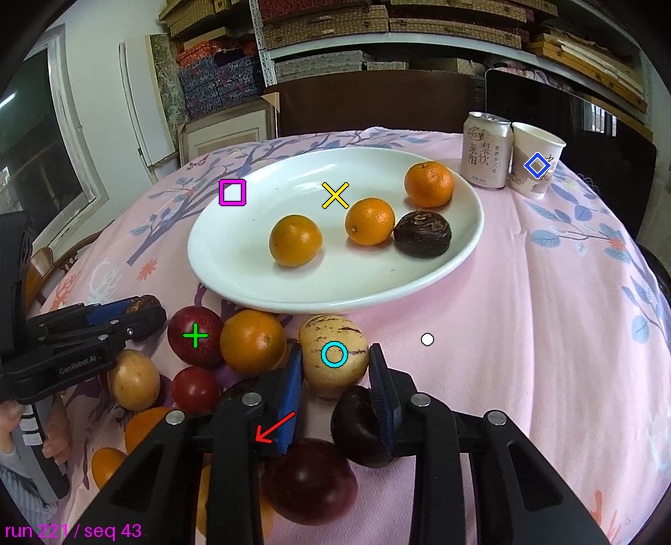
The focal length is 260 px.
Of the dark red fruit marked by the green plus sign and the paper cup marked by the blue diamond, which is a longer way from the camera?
paper cup
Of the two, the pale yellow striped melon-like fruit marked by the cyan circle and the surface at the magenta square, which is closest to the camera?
pale yellow striped melon-like fruit marked by the cyan circle
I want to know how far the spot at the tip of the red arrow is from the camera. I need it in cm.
6
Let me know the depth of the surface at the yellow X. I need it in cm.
27
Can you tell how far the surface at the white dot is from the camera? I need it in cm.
14
